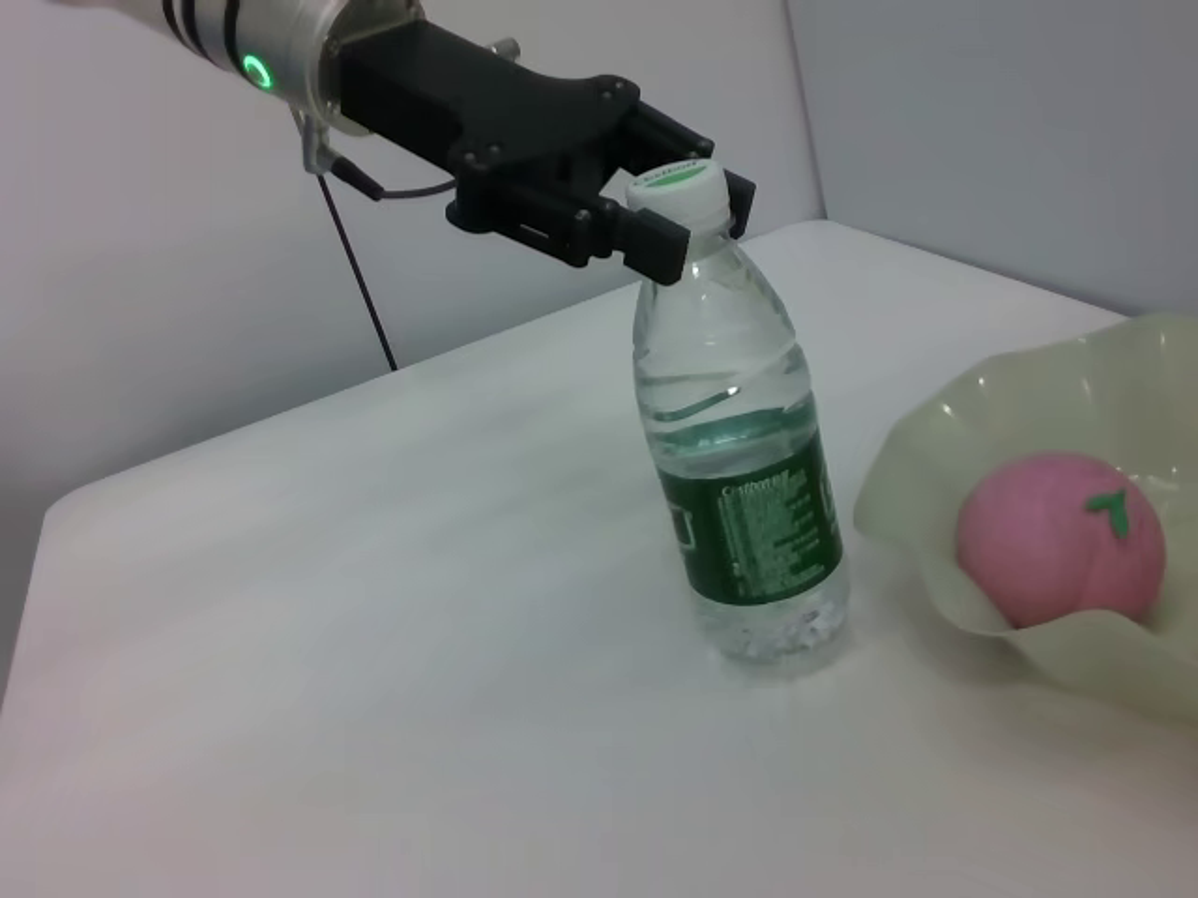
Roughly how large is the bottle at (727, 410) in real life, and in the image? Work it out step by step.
Actual size ≈ 18.3 cm
Opposite edges: (680, 164), (776, 660)
Size in pixels = √((776 - 680)² + (660 - 164)²) = 505 px
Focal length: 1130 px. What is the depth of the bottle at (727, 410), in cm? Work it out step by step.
Depth = focal length × actual size / size in pixels = 1130 × 18.3 / 505 = 40.9 cm
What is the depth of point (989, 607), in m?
0.376
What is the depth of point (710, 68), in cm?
82.4
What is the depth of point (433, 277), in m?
0.843
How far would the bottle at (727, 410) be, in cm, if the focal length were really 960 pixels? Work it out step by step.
Depth = focal length × actual size / size in pixels = 960 × 18.3 / 505 = 34.8 cm
